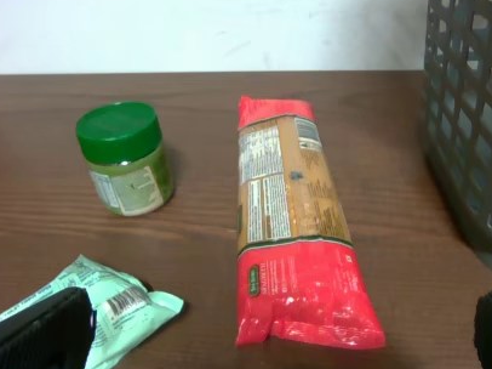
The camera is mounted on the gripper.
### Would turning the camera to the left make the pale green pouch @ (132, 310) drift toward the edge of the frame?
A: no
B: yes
A

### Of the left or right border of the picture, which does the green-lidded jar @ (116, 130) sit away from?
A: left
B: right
B

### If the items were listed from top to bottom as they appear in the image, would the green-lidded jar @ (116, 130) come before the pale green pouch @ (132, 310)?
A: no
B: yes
B

